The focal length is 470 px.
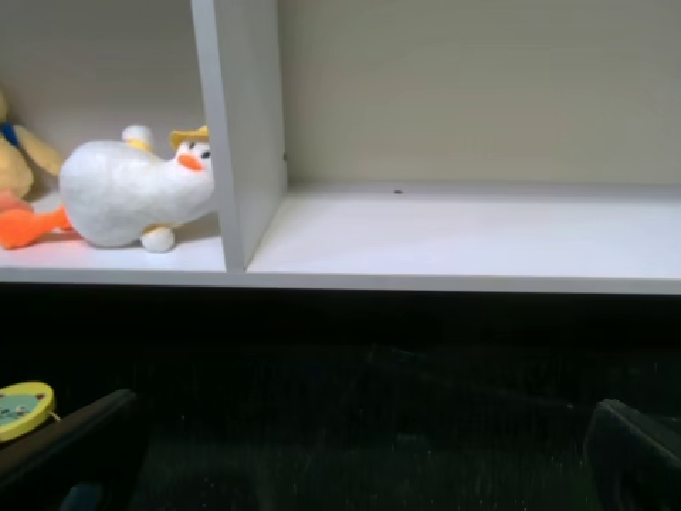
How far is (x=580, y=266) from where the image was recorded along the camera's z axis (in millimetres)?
319

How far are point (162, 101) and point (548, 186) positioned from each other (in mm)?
381

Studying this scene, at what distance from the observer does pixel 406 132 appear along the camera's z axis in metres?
0.45

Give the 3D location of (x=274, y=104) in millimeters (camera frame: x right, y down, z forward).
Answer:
(-56, -130, 406)

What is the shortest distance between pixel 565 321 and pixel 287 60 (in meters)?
0.35

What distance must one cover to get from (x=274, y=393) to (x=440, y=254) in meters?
0.16

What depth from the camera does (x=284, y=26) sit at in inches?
16.43

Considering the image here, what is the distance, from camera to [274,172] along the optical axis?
40.6 cm

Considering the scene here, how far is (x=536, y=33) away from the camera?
15.87 inches

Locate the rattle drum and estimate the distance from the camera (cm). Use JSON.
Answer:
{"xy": [0, 416], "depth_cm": 30.5}

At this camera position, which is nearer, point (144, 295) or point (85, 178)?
point (85, 178)

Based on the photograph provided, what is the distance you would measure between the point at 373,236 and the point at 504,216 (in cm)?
12.1

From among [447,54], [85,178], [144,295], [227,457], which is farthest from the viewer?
[144,295]

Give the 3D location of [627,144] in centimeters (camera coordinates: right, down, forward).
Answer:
(28.1, -10.9, 43.8)

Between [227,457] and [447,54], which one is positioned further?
[447,54]

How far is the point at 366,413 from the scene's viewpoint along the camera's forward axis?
323mm

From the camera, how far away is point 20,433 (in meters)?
0.30

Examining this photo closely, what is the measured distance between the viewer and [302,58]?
428 mm
